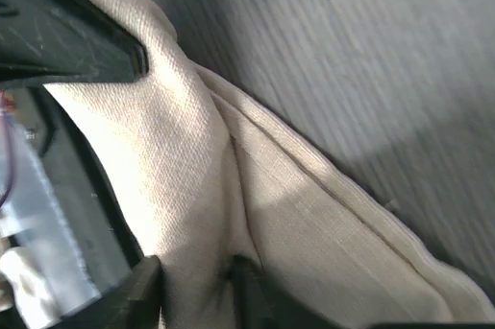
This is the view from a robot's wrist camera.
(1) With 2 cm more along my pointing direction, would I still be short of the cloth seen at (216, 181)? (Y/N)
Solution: N
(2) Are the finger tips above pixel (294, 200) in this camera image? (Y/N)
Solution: N
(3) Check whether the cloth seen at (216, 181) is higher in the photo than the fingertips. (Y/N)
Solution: Y
